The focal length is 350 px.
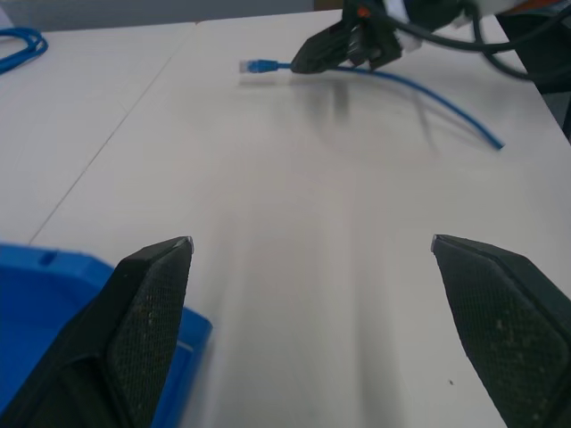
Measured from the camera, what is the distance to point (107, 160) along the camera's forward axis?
12.92 inches

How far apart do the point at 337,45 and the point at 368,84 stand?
0.06 meters

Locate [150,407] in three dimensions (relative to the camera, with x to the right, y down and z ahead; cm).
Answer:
(-2.7, 3.9, 7.0)

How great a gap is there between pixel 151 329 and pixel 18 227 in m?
0.28

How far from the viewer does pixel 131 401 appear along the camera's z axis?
2.48 inches

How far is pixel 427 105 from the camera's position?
0.32 metres

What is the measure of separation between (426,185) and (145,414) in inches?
9.55

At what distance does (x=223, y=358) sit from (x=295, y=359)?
0.04 meters

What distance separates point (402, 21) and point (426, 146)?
0.317 ft

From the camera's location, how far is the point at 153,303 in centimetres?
7.4

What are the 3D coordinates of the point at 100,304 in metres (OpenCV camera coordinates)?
(-0.035, 0.017, 0.065)

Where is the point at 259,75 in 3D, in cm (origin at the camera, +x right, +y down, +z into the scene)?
(-3.0, -15.9, 39.8)

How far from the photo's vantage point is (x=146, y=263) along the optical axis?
76mm

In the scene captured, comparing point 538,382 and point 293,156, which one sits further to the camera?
point 293,156

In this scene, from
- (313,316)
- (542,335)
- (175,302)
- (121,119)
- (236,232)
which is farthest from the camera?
(121,119)

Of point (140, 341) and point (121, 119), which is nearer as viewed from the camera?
point (140, 341)

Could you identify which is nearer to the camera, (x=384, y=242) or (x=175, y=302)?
(x=175, y=302)

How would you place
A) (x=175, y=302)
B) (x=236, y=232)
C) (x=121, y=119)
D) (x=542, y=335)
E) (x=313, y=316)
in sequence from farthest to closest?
1. (x=121, y=119)
2. (x=236, y=232)
3. (x=313, y=316)
4. (x=175, y=302)
5. (x=542, y=335)

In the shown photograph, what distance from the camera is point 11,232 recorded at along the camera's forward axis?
0.28 metres

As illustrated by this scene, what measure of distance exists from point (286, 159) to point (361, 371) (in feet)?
0.58

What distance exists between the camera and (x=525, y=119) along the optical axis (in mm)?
298

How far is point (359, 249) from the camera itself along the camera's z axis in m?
0.23

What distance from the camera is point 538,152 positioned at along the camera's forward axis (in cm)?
27.2
